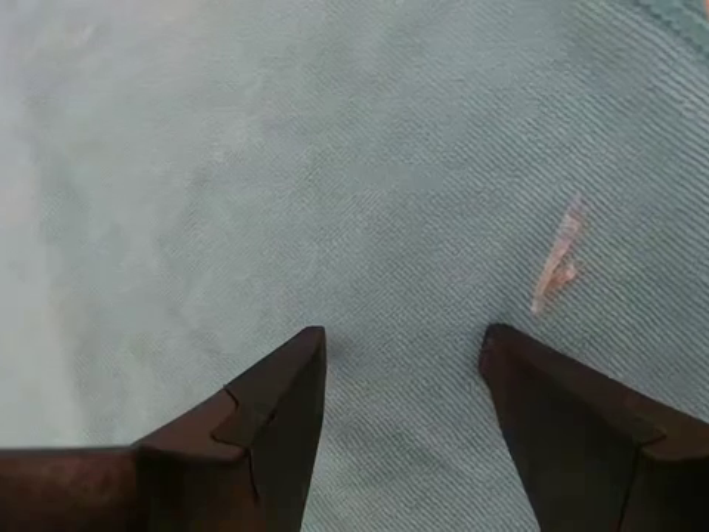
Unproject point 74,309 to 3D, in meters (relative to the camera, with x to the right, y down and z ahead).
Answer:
(-0.081, 0.013, 0.140)

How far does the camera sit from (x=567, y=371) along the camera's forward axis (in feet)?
0.256

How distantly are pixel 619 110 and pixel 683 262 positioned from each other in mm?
34

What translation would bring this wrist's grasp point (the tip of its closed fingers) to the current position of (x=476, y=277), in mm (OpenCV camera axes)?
(14, -17, -1)

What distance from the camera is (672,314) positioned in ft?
0.314

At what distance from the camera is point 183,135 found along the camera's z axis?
0.425ft

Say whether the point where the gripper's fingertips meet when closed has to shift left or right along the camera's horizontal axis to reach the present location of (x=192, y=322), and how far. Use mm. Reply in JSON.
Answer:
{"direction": "left", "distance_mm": 57}

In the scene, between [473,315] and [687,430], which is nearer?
[687,430]

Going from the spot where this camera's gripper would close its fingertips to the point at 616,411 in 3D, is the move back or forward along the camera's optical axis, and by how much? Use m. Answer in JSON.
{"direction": "back", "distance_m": 0.044}

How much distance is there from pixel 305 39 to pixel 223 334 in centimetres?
7.8

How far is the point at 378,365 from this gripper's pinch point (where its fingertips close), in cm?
1.1

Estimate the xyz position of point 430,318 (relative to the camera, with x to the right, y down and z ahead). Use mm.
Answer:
(18, 12, 111)

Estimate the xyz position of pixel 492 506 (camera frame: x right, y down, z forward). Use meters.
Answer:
(0.032, 0.055, 0.107)

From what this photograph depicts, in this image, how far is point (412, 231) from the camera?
113 mm

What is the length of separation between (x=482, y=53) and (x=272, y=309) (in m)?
0.079

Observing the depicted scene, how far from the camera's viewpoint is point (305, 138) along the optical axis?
120 mm

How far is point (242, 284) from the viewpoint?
0.125 metres

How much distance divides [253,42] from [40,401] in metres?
0.121

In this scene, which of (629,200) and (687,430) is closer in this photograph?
(687,430)

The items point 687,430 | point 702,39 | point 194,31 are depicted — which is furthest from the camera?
point 194,31

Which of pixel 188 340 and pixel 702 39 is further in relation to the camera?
pixel 188 340

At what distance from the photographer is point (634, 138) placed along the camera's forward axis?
0.321 ft

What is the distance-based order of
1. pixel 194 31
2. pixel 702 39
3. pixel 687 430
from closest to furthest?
pixel 687 430
pixel 702 39
pixel 194 31

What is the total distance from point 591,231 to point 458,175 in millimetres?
31

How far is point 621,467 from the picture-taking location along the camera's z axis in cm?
6.0

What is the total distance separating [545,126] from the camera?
0.104 meters

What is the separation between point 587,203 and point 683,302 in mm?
28
